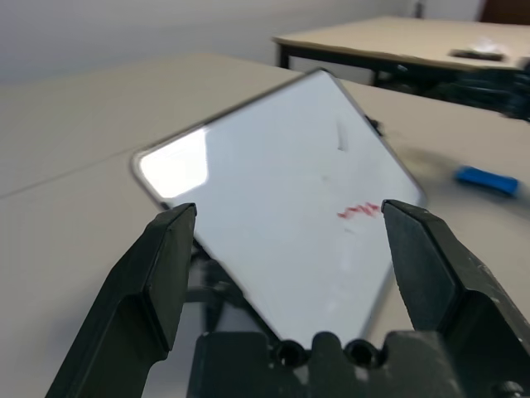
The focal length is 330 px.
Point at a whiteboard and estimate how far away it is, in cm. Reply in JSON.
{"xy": [290, 174], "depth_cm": 28.0}
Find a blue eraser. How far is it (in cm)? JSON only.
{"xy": [505, 184], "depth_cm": 40.5}
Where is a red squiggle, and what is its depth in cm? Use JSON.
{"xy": [370, 209], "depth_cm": 32.5}
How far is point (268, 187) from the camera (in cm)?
25.9
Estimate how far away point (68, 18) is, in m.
0.805
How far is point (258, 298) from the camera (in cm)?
20.9
